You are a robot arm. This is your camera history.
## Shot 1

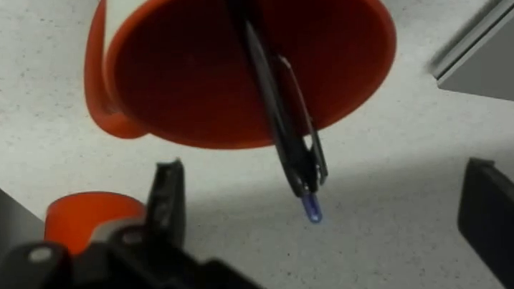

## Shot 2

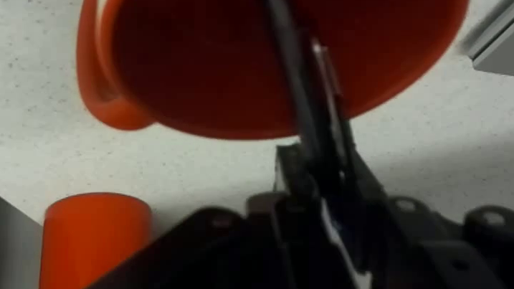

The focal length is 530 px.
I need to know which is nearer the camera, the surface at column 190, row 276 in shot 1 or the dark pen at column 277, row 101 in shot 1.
The surface at column 190, row 276 in shot 1.
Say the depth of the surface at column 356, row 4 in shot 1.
15.3 centimetres.
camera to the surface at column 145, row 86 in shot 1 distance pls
16.4 centimetres.
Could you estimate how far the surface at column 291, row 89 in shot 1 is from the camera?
17.9 centimetres.
